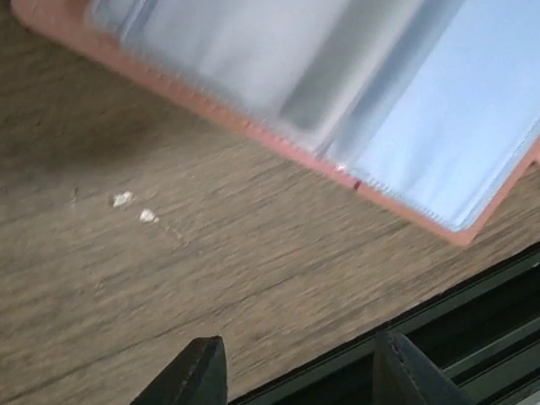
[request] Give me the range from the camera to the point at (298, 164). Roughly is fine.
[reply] Roughly 14cm.
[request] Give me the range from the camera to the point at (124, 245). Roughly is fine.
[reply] Roughly 14cm.
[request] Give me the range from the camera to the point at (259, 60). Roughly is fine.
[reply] Roughly 12cm.
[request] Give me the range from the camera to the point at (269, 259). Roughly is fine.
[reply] Roughly 16cm.
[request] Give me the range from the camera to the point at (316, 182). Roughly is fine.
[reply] Roughly 15cm.
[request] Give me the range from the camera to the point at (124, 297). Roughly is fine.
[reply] Roughly 15cm.
